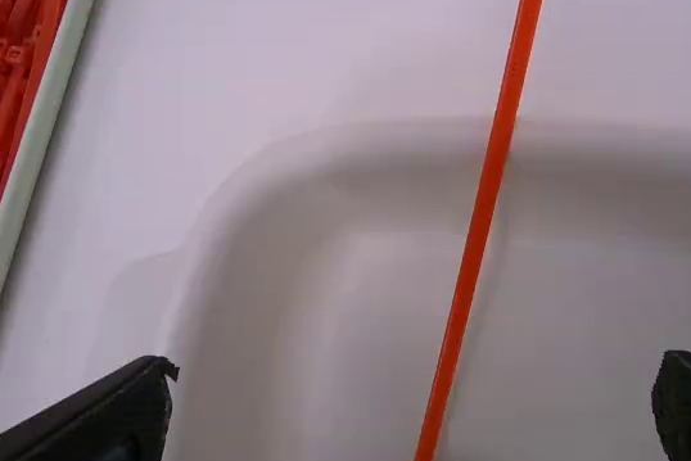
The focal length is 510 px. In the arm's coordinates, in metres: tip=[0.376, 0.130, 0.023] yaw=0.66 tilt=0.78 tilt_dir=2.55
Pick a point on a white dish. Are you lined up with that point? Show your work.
White dish: pixel (21, 182)
Spot straight below the gripper: (476, 368)
Offset right in the picture ≈ -0.190 m
Offset up in the picture ≈ 0.074 m
Picture right, in the arm's axes = (cos(yaw), sin(yaw)) = (cos(0.66), sin(0.66)) = (0.790, 0.613)
Picture up, in the arm's axes = (-sin(yaw), cos(yaw)) = (-0.613, 0.790)
Move = offset right × picture right + offset up × picture up = -0.190 × (0.790, 0.613) + 0.074 × (-0.613, 0.790) = (-0.195, -0.058) m
New position = tip + move = (0.376, 0.130) + (-0.195, -0.058) = (0.181, 0.072) m
Distance to move = √((-0.195)² + (-0.058)²) = 0.203 m
Lined up (within 0.02 m)? 0.203 ≥ 0.02, so no
